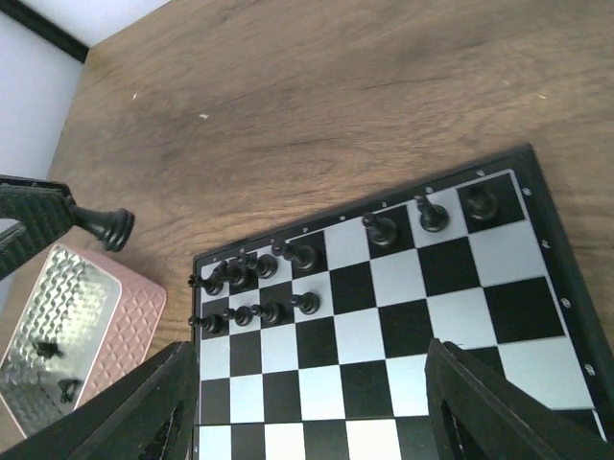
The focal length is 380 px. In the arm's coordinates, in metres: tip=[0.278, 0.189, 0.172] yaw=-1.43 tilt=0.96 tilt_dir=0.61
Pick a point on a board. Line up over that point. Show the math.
Board: at (327, 383)
Going straight down, the gripper lands at: (455, 373)
Error right in the image ~ -0.077 m
Error up in the image ~ -0.006 m
Image right, in the arm's axes = (cos(yaw), sin(yaw)) = (cos(-1.43), sin(-1.43)) = (0.140, -0.990)
Image up, in the arm's axes = (-sin(yaw), cos(yaw)) = (0.990, 0.140)
Move = error right * image right + error up * image up = -0.077 * (0.140, -0.990) + (-0.006) * (0.990, 0.140) = (-0.017, 0.075) m
Goal = tip + move = (0.278, 0.189) + (-0.017, 0.075) = (0.261, 0.264) m
Length of the move = sqrt((-0.017)**2 + 0.075**2) = 0.077 m
Already lined up (within 0.02 m)? 0.077 >= 0.02, so no
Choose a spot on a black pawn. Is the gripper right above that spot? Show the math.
Black pawn: at (434, 215)
Going straight down, the gripper lands at: (455, 373)
Error right in the image ~ 0.006 m, ignoring height (the point only appears left of the landing spot because of the viewpoint)
Error up in the image ~ 0.087 m
Image right, in the arm's axes = (cos(yaw), sin(yaw)) = (cos(-1.43), sin(-1.43)) = (0.140, -0.990)
Image up, in the arm's axes = (-sin(yaw), cos(yaw)) = (0.990, 0.140)
Move = error right * image right + error up * image up = 0.006 * (0.140, -0.990) + 0.087 * (0.990, 0.140) = (0.087, 0.006) m
Goal = tip + move = (0.278, 0.189) + (0.087, 0.006) = (0.365, 0.195) m
Length of the move = sqrt(0.087**2 + 0.006**2) = 0.087 m
Lined up (within 0.02 m)? 0.087 >= 0.02, so no
